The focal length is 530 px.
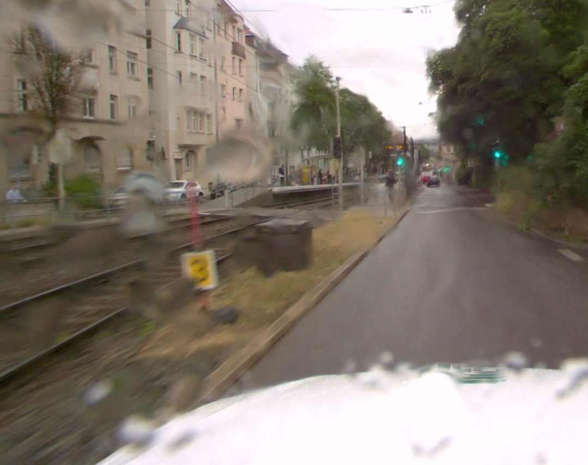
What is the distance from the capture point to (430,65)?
106 feet

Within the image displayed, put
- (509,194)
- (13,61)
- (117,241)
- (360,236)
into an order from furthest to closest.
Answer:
(13,61), (509,194), (117,241), (360,236)

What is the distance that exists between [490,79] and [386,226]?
14064mm

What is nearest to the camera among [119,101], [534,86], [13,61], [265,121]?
[534,86]

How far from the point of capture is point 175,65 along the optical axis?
48.1m

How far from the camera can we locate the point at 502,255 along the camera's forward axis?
948 centimetres

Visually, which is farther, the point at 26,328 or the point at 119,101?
the point at 119,101

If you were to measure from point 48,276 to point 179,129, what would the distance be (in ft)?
128

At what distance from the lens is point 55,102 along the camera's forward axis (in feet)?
93.4

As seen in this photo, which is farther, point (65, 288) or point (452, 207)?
point (452, 207)

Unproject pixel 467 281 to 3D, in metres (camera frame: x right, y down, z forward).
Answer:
(2.51, 0.73, 7.42)

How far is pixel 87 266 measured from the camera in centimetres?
1268

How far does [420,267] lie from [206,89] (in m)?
45.8

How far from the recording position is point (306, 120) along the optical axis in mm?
72774

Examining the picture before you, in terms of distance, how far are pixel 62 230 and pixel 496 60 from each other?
65.7 ft

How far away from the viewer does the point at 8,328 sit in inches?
306

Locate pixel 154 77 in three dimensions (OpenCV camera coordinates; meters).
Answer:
(-10.65, -12.66, 47.37)

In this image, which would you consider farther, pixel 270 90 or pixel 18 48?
pixel 270 90

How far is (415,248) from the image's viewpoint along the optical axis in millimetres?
11215

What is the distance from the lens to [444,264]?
29.4ft

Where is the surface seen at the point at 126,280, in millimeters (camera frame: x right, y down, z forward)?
(-2685, 776, 10744)

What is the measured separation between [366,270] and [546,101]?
21.5 m

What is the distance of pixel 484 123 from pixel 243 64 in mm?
38903
